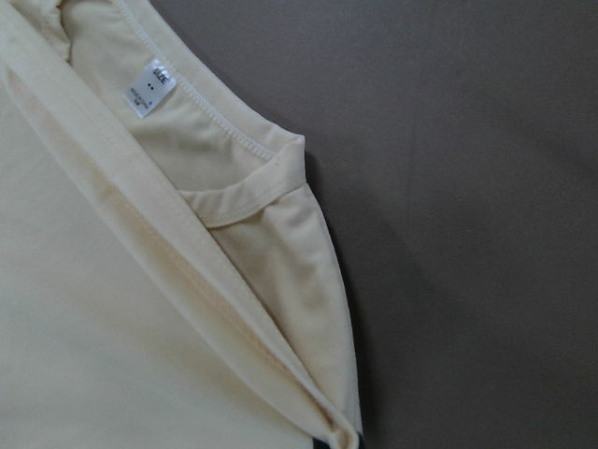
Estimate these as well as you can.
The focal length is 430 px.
> The label located at x=154, y=83 — how wide is it in reality? Use centimetres.
2.6 cm
> What's the camera depth reading for the label located at x=154, y=83? Use centimetres.
21.9 cm
